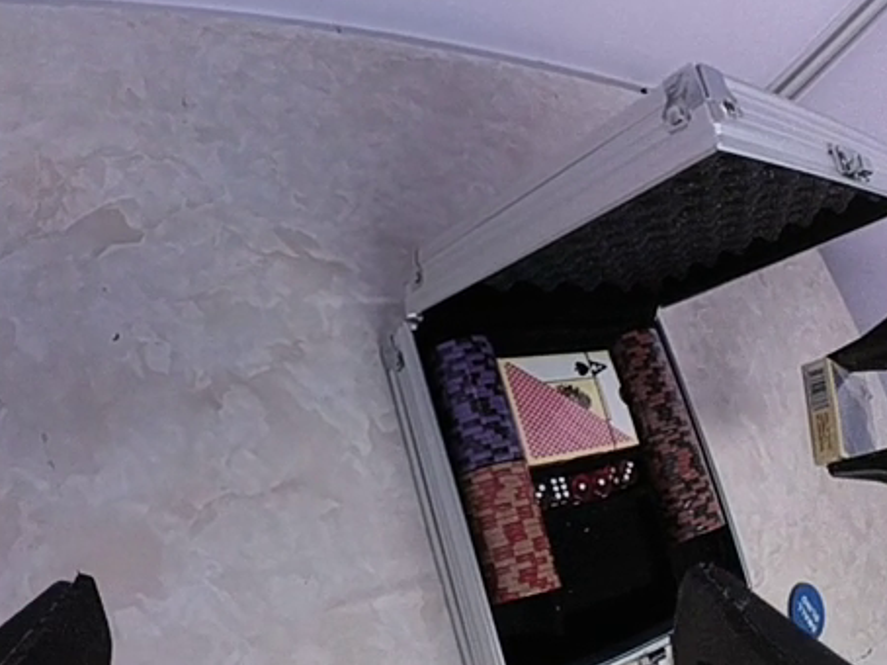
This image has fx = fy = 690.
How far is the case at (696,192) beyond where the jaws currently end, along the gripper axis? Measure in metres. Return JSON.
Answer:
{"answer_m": 0.191}
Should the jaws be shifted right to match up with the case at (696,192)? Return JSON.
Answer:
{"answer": true}
